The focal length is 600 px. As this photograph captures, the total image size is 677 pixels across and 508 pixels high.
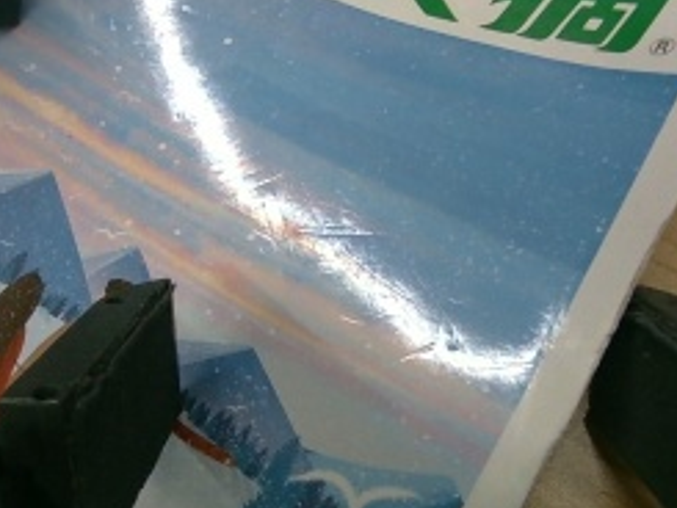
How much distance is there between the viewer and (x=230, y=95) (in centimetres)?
12.1

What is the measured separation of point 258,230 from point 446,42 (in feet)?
0.161

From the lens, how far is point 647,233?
8.8 centimetres

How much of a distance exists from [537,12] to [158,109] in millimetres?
75

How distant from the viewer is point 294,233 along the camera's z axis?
0.101 metres

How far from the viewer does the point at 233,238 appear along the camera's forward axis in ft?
0.338

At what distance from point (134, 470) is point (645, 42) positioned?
10.2cm

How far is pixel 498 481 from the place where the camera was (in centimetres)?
8.1

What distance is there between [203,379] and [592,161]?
0.070m

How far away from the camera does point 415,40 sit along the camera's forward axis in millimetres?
114

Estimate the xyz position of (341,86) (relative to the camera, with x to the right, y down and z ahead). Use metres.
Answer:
(0.000, -0.031, 0.114)

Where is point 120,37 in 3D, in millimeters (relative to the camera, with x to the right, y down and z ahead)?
(-49, -49, 137)

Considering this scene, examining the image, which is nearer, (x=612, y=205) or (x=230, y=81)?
(x=612, y=205)

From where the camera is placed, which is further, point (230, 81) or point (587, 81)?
point (230, 81)

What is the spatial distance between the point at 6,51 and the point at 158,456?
0.114m

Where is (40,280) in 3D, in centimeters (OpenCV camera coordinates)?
(-5.5, 0.5, 11.1)

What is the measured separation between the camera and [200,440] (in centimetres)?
9.0

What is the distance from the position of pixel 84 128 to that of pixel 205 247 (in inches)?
1.82

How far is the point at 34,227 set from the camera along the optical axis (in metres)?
0.117

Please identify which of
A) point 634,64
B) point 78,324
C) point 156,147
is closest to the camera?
point 78,324

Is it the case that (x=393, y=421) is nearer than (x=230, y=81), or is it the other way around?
(x=393, y=421)

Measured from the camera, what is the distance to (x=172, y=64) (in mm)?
129

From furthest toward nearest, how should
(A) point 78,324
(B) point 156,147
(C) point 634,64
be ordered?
(B) point 156,147 > (C) point 634,64 > (A) point 78,324
